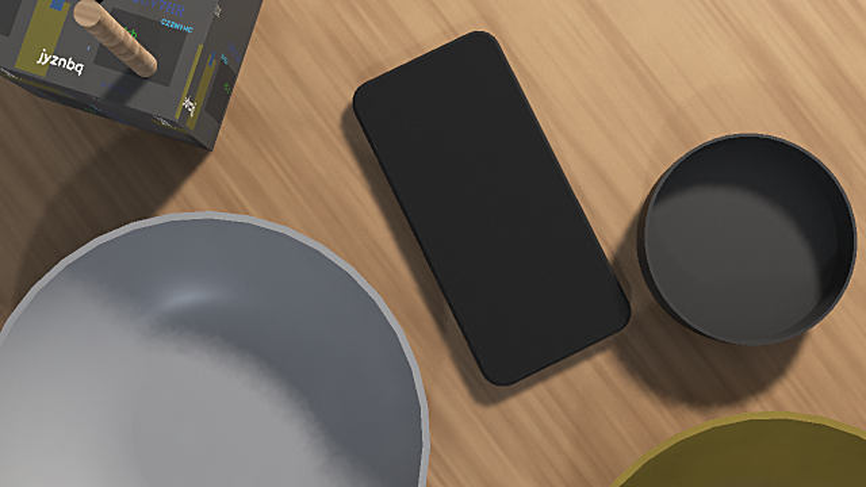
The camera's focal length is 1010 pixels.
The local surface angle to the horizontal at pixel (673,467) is 51 degrees.
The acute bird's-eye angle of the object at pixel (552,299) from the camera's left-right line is 64 degrees.
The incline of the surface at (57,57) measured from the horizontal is 0 degrees.
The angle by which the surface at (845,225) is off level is 88 degrees.
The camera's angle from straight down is 5 degrees.
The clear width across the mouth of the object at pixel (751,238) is 3 in.
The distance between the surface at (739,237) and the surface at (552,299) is 3 in.
